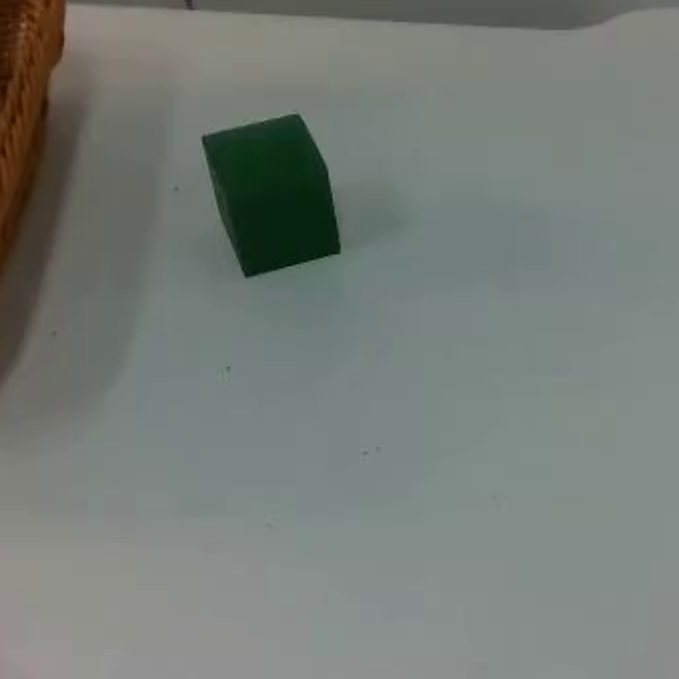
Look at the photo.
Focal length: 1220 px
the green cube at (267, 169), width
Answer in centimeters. About 5.0 centimeters
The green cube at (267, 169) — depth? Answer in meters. About 0.562 meters
